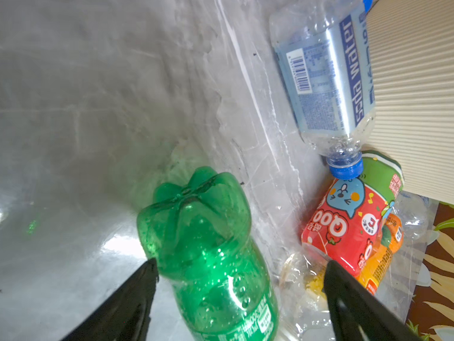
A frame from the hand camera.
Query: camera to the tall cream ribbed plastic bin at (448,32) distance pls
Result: about 15 centimetres
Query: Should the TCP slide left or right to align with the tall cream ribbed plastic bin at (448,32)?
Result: right
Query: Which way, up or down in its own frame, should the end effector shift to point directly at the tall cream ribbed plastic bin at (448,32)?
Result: up
